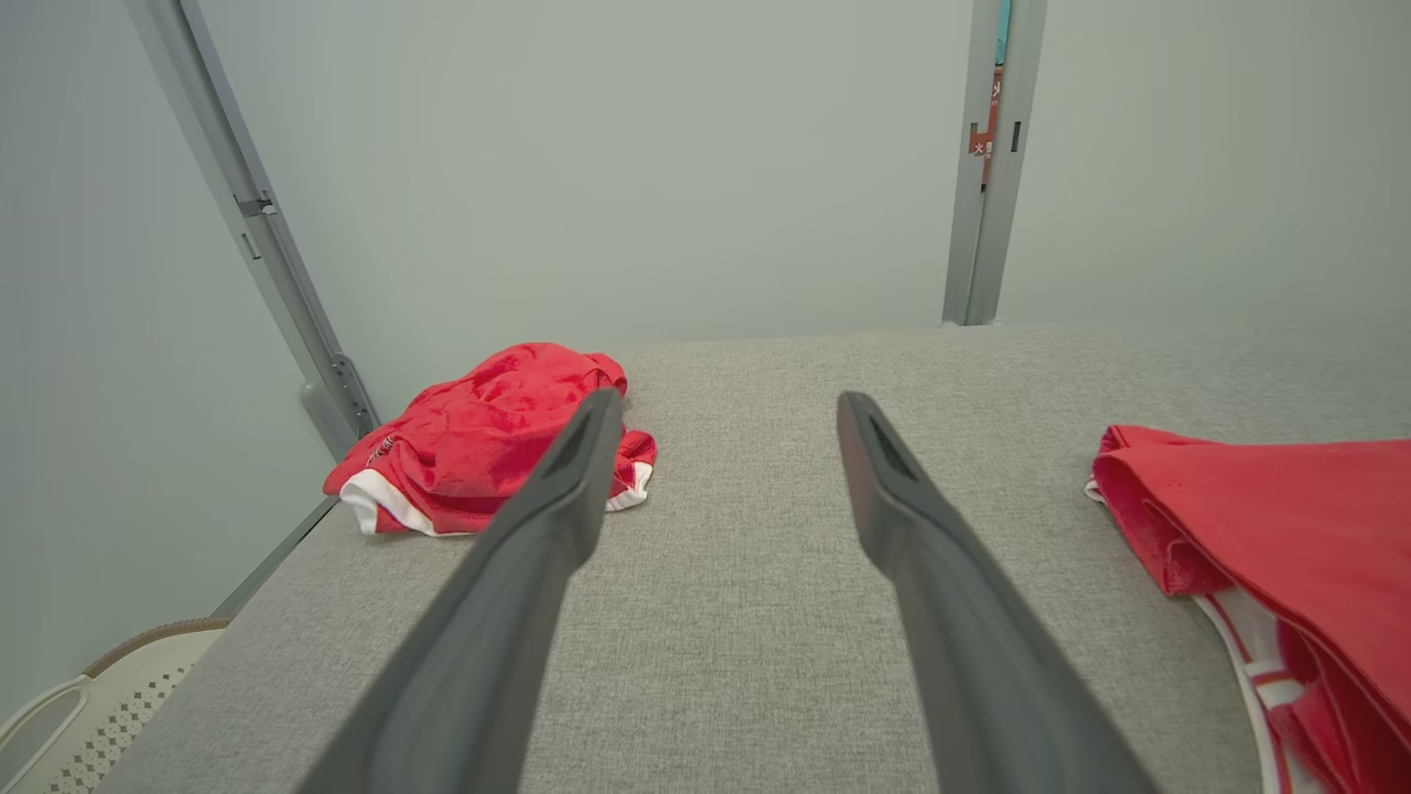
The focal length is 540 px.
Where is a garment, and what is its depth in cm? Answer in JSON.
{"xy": [428, 475], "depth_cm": 29.2}
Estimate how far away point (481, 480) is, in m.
0.279
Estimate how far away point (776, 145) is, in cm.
67.4
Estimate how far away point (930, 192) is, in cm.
68.5
